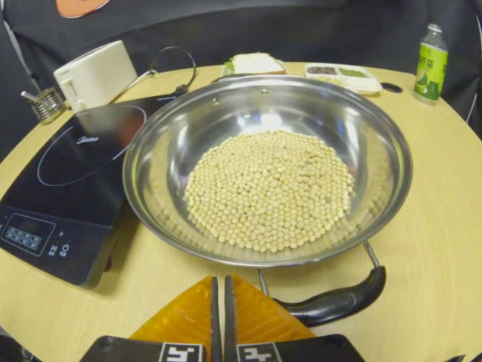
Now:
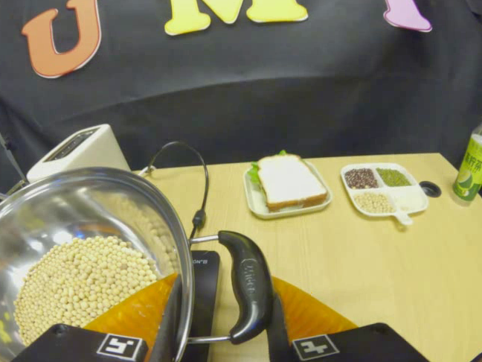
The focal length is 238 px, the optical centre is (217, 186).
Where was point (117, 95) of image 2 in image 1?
[129, 24]
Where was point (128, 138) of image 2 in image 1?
[136, 54]
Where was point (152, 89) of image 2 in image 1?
[158, 18]
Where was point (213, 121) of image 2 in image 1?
[206, 40]
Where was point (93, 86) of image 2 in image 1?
[110, 19]
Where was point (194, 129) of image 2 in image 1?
[191, 47]
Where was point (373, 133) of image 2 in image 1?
[349, 54]
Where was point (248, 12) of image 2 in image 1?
out of view
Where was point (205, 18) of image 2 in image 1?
out of view
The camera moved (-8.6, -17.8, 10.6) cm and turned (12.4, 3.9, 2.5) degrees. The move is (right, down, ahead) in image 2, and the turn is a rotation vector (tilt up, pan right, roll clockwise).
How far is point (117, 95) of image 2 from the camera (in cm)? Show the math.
Match in image 1: (129, 24)
Lens distortion: too large to triangulate
Estimated depth ~ 56.7 cm
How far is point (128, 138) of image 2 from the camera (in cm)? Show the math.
Match in image 1: (136, 54)
Lens distortion: too large to triangulate
Estimated depth ~ 64.6 cm
